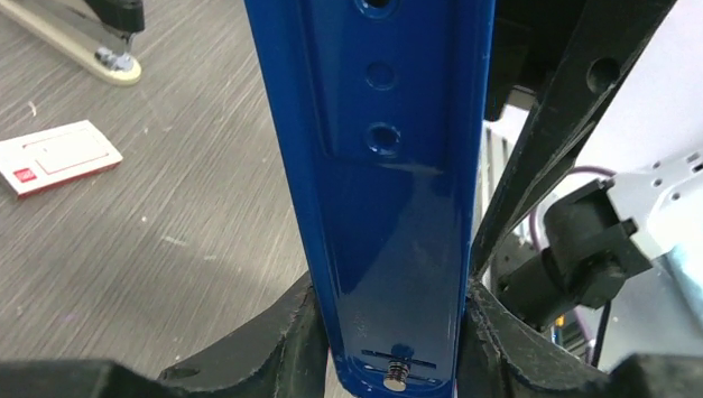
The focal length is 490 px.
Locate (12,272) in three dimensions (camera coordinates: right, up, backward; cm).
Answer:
(-19.0, -4.2, -28.7)

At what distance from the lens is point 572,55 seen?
134mm

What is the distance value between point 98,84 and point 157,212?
0.128m

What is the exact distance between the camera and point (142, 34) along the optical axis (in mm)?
470

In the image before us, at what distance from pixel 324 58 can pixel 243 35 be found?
514mm

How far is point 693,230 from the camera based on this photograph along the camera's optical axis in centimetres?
35.2

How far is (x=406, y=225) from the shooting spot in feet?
0.305

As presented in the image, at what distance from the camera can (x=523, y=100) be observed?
0.621 feet

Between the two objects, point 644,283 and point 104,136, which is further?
point 644,283

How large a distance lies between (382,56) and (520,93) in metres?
0.129

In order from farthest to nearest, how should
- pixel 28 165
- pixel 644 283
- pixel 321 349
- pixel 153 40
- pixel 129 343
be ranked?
pixel 644 283 > pixel 153 40 > pixel 28 165 > pixel 129 343 > pixel 321 349

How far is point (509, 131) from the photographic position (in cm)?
71.8

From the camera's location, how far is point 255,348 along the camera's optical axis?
0.282ft

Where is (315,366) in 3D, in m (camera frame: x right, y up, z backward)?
(-0.008, -0.038, -0.108)

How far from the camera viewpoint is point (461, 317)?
4.20 inches

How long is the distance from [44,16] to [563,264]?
0.465 meters

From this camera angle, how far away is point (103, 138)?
361 mm

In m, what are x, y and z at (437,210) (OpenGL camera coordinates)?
(0.016, -0.002, -0.089)

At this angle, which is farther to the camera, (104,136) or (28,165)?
(104,136)

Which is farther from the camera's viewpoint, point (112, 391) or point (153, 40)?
point (153, 40)

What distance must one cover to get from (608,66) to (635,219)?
27.5 centimetres

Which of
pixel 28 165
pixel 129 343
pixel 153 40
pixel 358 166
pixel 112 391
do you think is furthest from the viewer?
pixel 153 40

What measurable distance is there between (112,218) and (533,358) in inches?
12.66
